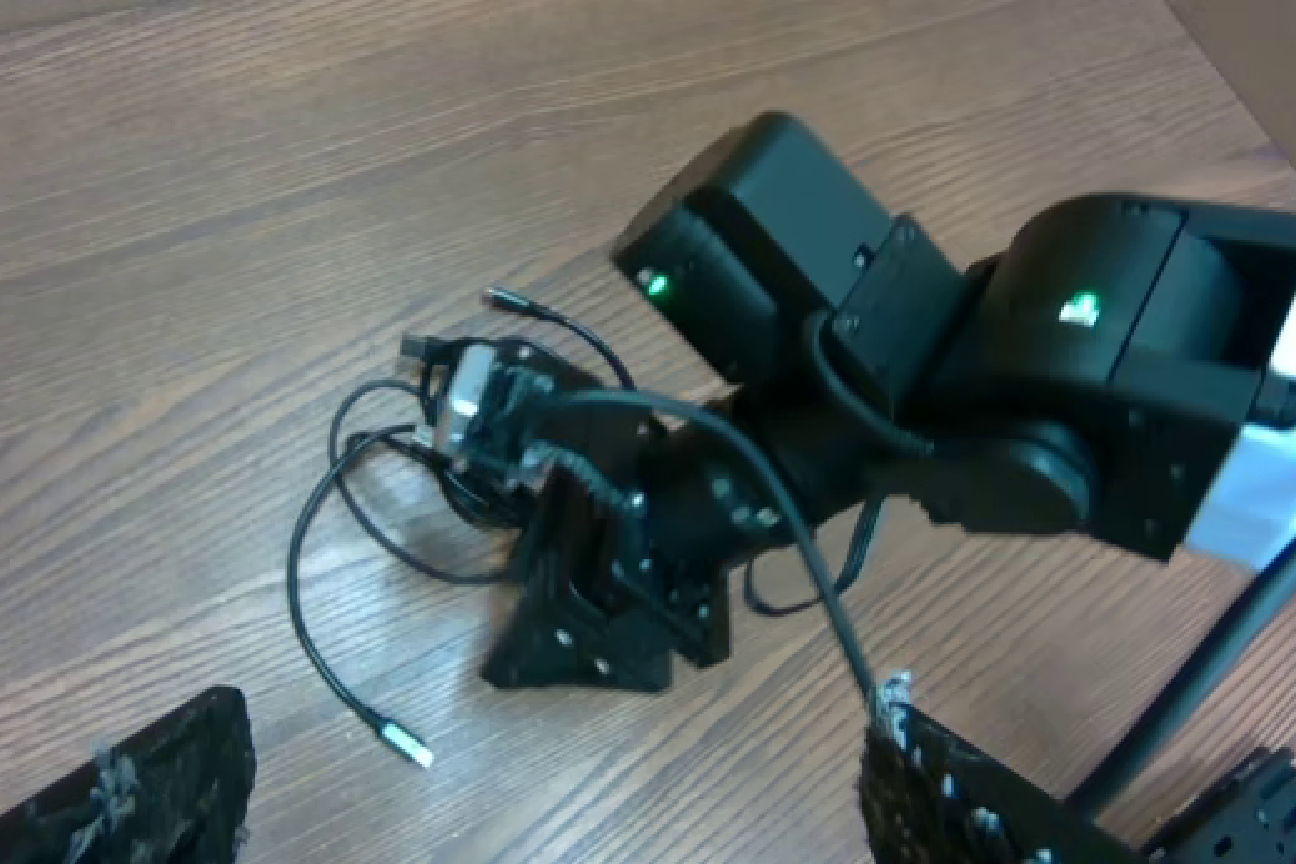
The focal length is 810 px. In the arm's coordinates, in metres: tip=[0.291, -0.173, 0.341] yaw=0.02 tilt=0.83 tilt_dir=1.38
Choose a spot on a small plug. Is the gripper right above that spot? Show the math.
Small plug: pixel (395, 735)
Spot straight below the gripper: (413, 742)
Error right in the picture ≈ -0.009 m
Error up in the picture ≈ 0.003 m
Picture right, in the arm's axes = (cos(yaw), sin(yaw)) = (cos(0.02), sin(0.02)) = (1.000, 0.020)
Picture up, in the arm's axes = (-sin(yaw), cos(yaw)) = (-0.020, 1.000)
Move = error right × picture right + error up × picture up = -0.009 × (1.000, 0.020) + 0.003 × (-0.020, 1.000) = (-0.009, 0.003) m
Goal = tip + move = (0.291, -0.173) + (-0.009, 0.003) = (0.282, -0.170) m
Length of the move = √((-0.009)² + 0.003²) = 0.009 m
Lined up (within 0.02 m)? 0.009 < 0.02, so yes
